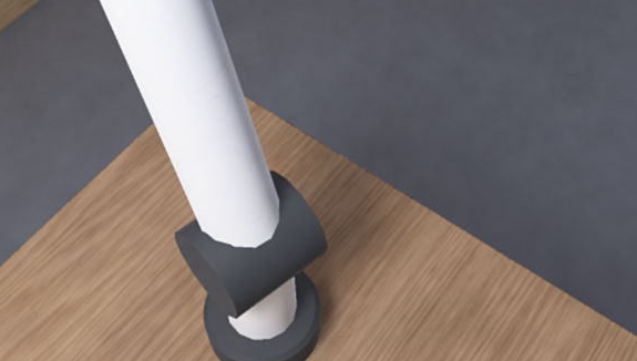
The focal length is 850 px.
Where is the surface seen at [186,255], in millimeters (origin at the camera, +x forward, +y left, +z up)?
(542, 83, -47)

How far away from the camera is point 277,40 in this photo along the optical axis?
166.7 cm

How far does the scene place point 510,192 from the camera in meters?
1.47

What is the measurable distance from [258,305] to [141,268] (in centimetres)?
15.8

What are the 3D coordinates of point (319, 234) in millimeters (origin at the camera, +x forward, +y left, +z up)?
(529, -1, -33)

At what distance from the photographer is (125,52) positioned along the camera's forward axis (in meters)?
0.42

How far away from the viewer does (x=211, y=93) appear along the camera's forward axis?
0.44 meters

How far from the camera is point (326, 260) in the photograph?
0.69 m

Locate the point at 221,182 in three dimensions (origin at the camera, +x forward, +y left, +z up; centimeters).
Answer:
(47.2, 5.4, -0.1)

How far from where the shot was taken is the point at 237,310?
0.52m

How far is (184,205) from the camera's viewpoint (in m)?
0.71

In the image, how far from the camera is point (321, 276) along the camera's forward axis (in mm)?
677

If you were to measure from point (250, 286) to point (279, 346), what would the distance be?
11.3cm

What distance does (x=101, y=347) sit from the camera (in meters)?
0.65
